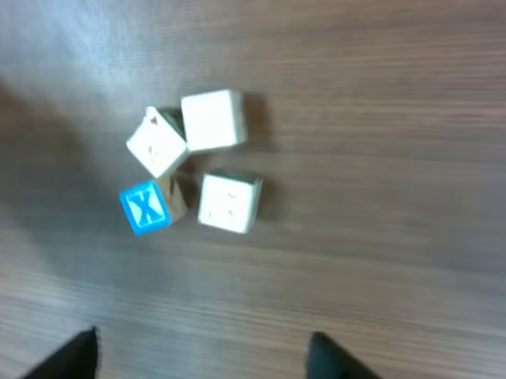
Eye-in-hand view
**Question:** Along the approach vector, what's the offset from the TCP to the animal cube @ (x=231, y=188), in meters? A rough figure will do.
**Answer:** 0.13 meters.

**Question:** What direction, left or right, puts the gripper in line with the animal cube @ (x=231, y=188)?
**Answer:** Right.

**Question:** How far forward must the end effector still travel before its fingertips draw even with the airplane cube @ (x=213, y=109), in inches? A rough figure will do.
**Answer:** 6 inches.

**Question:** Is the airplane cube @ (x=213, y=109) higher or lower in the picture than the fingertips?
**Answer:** Higher.

